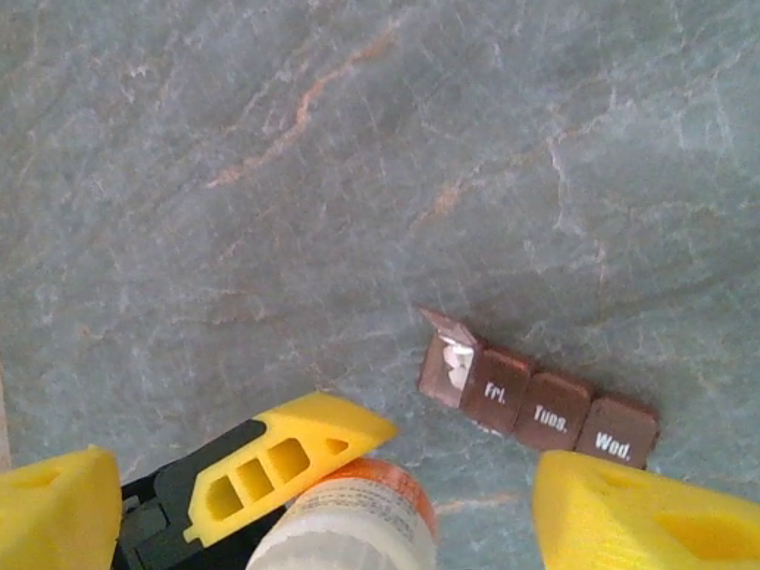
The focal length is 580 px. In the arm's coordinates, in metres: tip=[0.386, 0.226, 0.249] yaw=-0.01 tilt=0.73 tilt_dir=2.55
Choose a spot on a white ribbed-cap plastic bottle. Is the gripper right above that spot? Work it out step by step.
White ribbed-cap plastic bottle: pixel (337, 561)
Going straight down, the gripper lands at: (608, 303)
Offset right in the image ≈ -0.005 m
Offset up in the image ≈ -0.022 m
Image right, in the arm's axes = (cos(yaw), sin(yaw)) = (cos(-0.01), sin(-0.01)) = (1.000, -0.010)
Image up, in the arm's axes = (-sin(yaw), cos(yaw)) = (0.010, 1.000)
Move = offset right × image right + offset up × image up = -0.005 × (1.000, -0.010) + (-0.022) × (0.010, 1.000) = (-0.005, -0.022) m
New position = tip + move = (0.386, 0.226) + (-0.005, -0.022) = (0.381, 0.204) m
Distance to move = √((-0.005)² + (-0.022)²) = 0.023 m
Lined up (within 0.02 m)? 0.023 ≥ 0.02, so no
